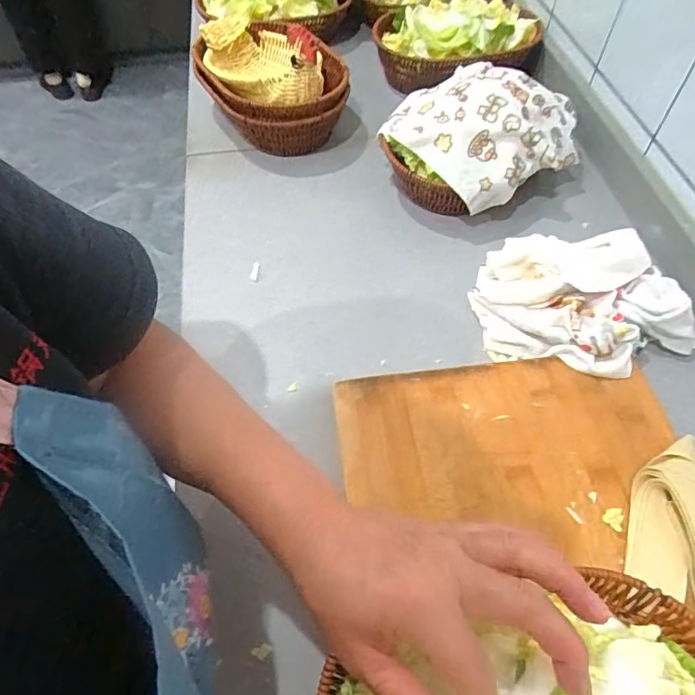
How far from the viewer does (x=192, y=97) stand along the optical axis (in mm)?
683

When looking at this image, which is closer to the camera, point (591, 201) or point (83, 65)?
point (591, 201)

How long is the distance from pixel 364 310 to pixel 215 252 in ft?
0.61

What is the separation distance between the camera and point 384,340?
49.9 centimetres

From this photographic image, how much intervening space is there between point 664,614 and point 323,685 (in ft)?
0.68

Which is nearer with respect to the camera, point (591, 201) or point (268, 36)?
point (591, 201)

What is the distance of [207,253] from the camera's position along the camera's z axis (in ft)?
1.87

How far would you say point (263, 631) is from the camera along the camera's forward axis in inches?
13.96

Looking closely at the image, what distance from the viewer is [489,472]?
40.3 centimetres

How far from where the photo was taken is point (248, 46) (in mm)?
714

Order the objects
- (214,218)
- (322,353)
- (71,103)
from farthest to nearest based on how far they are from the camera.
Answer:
1. (71,103)
2. (214,218)
3. (322,353)

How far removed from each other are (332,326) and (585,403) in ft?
0.80

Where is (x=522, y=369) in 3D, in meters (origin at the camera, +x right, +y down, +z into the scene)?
(0.159, 0.021, 0.458)

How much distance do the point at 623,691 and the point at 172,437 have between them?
261 mm

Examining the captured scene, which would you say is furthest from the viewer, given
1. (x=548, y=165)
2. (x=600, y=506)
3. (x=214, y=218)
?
(x=214, y=218)

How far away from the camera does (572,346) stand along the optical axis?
45.8cm

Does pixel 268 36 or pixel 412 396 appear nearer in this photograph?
pixel 412 396

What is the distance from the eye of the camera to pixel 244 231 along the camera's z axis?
1.956 ft

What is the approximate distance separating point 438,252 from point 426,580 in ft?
1.35

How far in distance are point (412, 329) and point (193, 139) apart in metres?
0.42

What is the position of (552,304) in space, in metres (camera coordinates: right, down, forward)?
(0.199, -0.042, 0.493)

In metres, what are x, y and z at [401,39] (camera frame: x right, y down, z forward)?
(0.074, -0.420, 0.693)

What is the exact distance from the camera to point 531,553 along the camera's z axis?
23.3cm
